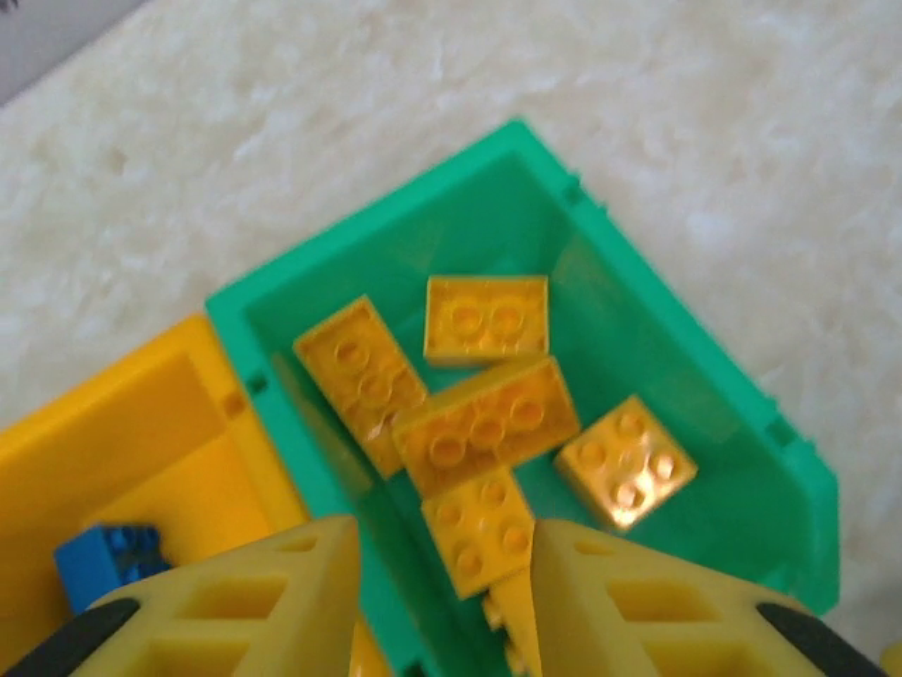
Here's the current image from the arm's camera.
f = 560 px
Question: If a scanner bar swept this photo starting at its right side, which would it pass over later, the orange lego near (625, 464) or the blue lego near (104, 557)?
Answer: The blue lego.

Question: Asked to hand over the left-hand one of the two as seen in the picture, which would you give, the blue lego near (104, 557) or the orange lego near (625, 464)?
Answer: The blue lego.

